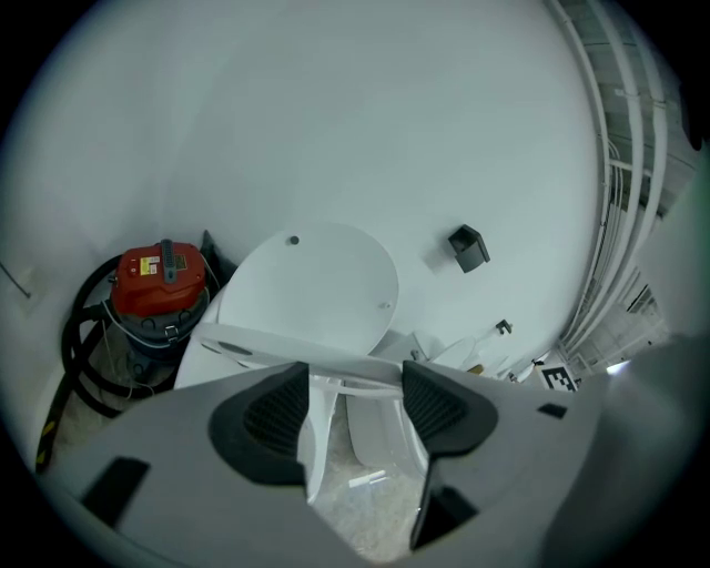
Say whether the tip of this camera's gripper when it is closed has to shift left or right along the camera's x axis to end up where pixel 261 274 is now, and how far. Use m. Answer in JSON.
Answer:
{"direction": "left", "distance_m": 0.179}

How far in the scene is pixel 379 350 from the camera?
1098 mm

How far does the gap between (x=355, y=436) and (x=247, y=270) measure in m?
1.03

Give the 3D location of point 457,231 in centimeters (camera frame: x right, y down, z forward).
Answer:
(44.1, -22.0, 62.6)

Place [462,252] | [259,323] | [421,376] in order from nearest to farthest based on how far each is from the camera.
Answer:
[421,376] < [259,323] < [462,252]

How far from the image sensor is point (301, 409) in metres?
0.08

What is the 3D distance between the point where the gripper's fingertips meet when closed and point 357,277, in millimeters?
247

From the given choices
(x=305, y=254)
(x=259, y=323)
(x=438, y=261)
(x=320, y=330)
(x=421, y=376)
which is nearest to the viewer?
(x=421, y=376)

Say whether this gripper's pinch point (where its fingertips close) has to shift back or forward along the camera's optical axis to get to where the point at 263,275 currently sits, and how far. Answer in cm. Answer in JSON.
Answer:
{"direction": "forward", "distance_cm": 18.4}

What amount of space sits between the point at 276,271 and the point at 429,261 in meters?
0.65

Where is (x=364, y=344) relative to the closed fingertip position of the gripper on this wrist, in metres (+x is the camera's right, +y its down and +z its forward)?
(0.021, 0.106, 0.313)

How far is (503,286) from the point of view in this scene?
0.88 metres

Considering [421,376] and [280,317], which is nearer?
[421,376]

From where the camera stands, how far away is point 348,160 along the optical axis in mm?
459

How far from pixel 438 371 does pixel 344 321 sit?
1.096ft

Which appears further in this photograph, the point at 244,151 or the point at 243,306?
the point at 244,151

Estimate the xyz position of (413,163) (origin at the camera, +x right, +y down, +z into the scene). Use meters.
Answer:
(0.201, -0.401, 0.474)

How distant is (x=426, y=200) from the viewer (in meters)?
0.55

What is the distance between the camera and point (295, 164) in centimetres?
44.9

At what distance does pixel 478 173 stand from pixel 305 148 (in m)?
0.63

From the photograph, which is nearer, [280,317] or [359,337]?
[280,317]

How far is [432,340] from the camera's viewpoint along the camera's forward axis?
798 mm

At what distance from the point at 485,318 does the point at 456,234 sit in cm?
85.9

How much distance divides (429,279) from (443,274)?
0.237 feet

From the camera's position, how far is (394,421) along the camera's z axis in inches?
24.93

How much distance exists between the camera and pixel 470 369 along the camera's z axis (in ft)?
5.62

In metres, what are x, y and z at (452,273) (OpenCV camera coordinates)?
(0.494, -0.049, 0.767)
